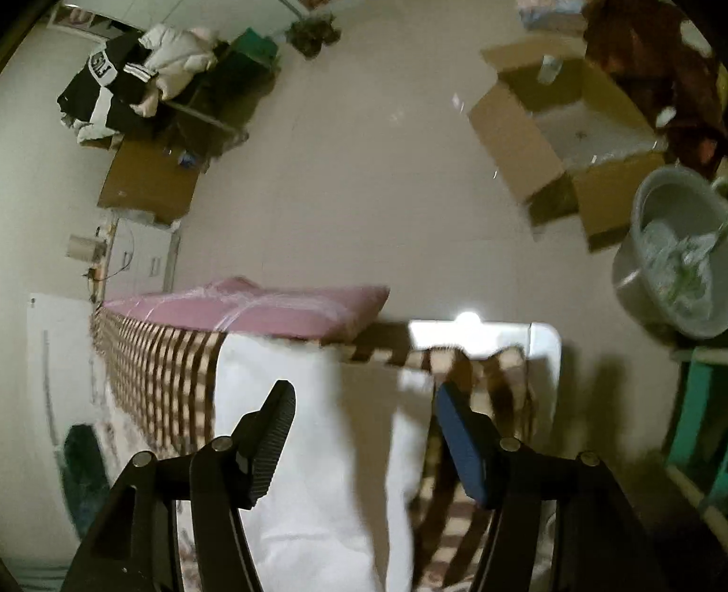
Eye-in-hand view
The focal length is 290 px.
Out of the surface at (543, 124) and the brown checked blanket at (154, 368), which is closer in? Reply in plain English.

I'd say the brown checked blanket at (154, 368).

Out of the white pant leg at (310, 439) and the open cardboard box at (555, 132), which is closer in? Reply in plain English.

I'd say the white pant leg.

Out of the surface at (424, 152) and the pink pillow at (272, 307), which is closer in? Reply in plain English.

I'd say the pink pillow at (272, 307).

